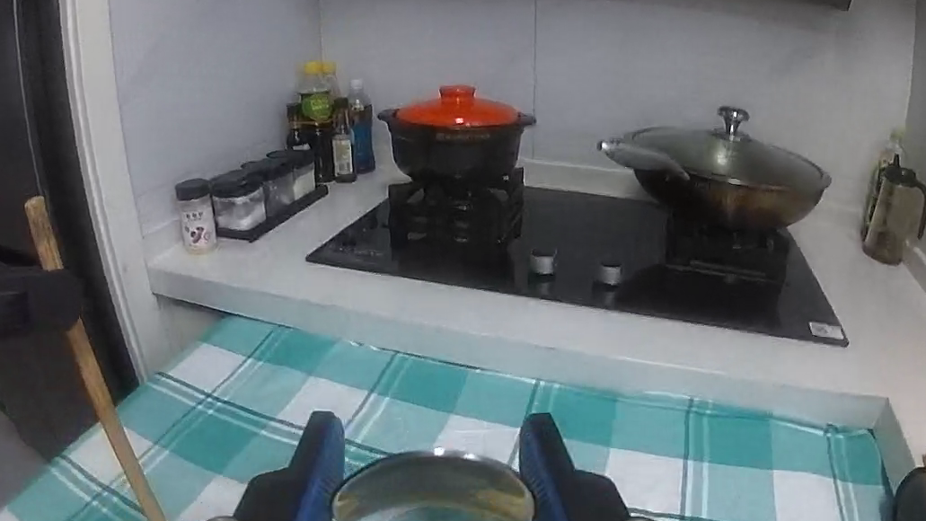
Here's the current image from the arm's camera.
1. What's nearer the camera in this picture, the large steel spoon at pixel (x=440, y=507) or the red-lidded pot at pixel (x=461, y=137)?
The large steel spoon
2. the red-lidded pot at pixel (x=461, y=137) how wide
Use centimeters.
Around 20.0 cm
